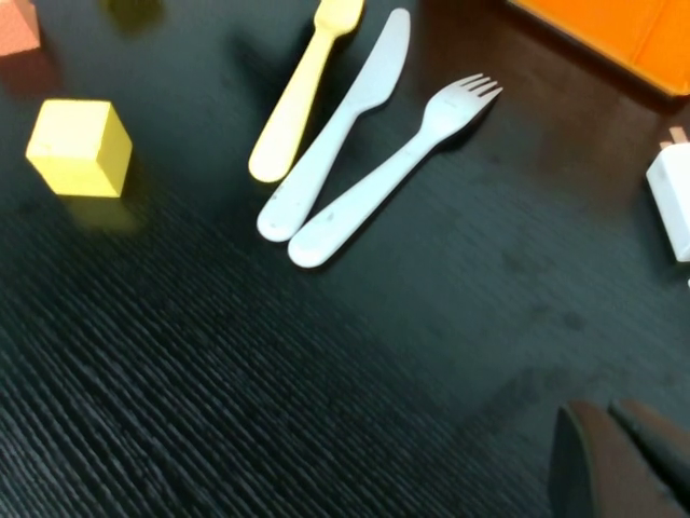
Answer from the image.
Camera distance of the spot at x=666, y=427?
A) 218mm
B) 49mm
C) 103mm
D) 462mm
C)

Give the depth of the spot at x=278, y=76 relative to the camera.
A) 386mm
B) 192mm
A)

is the knife at x=340, y=134 closer than 200mm to the camera
A) No
B) Yes
A)

Along the viewing direction, how far away is the spot at x=26, y=222?
A) 345mm
B) 72mm
C) 157mm
A)

Compute the depth difference, the spot at x=164, y=25 minus the spot at x=451, y=467.
A) 195mm
B) 115mm
B)

How far away does the spot at x=111, y=316 sit from the point where this was shot?
A) 321mm
B) 564mm
A)

what depth is the spot at x=424, y=273 at
A) 329mm
B) 211mm
C) 135mm
A)

Estimate the distance that separates the spot at x=666, y=427 and the knife at x=340, y=134.
A) 135mm
B) 602mm
C) 285mm
C)

